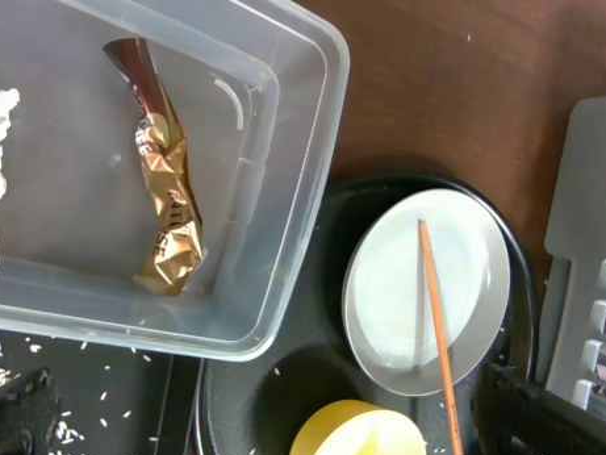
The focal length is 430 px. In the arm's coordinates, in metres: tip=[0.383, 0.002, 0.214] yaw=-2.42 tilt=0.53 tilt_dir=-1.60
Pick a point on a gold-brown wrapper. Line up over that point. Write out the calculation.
Gold-brown wrapper: pixel (176, 255)
Where the gripper would land: (154, 266)
Gap right in the picture ≈ 0.013 m
Gap up in the picture ≈ 0.007 m
Picture right, in the arm's axes = (cos(yaw), sin(yaw)) = (cos(-2.42), sin(-2.42)) = (-0.751, -0.661)
Picture up, in the arm's axes = (-sin(yaw), cos(yaw)) = (0.661, -0.751)
Move = gap right × picture right + gap up × picture up = 0.013 × (-0.751, -0.661) + 0.007 × (0.661, -0.751) = (-0.005, -0.014) m
New position = tip + move = (0.383, 0.002) + (-0.005, -0.014) = (0.378, -0.012) m
Distance to move = √((-0.005)² + (-0.014)²) = 0.015 m
Lined up to begin with (within 0.02 m)? 0.015 < 0.02, so yes
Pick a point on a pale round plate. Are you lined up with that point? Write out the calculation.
Pale round plate: pixel (389, 328)
Where the gripper would land: (154, 266)
Gap right in the picture ≈ 0.209 m
Gap up in the picture ≈ -0.070 m
Picture right, in the arm's axes = (cos(yaw), sin(yaw)) = (cos(-2.42), sin(-2.42)) = (-0.751, -0.661)
Picture up, in the arm's axes = (-sin(yaw), cos(yaw)) = (0.661, -0.751)
Move = gap right × picture right + gap up × picture up = 0.209 × (-0.751, -0.661) + (-0.070) × (0.661, -0.751) = (-0.203, -0.086) m
New position = tip + move = (0.383, 0.002) + (-0.203, -0.086) = (0.180, -0.084) m
Distance to move = √((-0.203)² + (-0.086)²) = 0.220 m
Lined up (within 0.02 m)? 0.220 ≥ 0.02, so no
